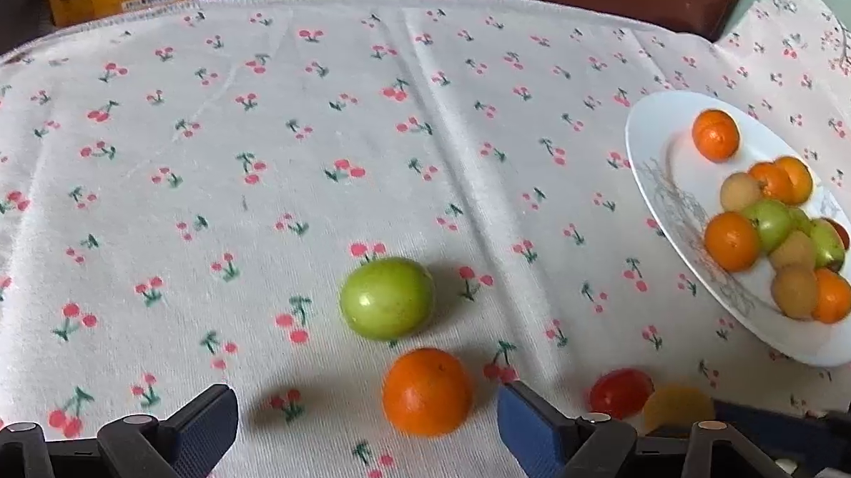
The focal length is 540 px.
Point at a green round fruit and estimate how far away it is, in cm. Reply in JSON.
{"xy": [388, 297], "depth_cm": 17.4}
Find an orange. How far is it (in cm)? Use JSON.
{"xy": [428, 394], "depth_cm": 15.8}
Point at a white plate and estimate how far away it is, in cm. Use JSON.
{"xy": [678, 184], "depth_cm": 26.1}
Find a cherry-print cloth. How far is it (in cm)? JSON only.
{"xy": [149, 203], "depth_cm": 21.0}
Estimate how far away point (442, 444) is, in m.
0.171
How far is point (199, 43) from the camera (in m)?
0.277
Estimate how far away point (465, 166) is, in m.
0.247
